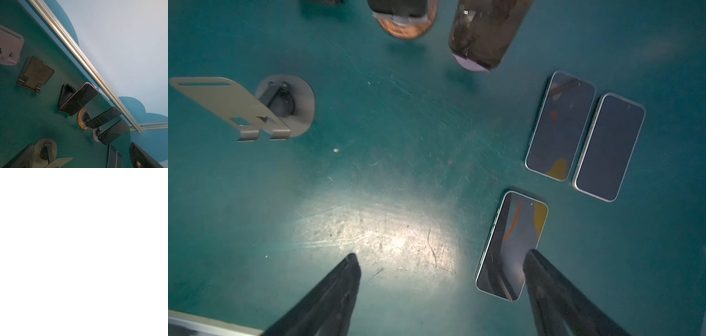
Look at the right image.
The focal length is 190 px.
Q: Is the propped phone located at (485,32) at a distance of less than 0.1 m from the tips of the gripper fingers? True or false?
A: false
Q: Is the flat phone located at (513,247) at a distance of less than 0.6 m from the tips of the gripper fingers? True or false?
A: true
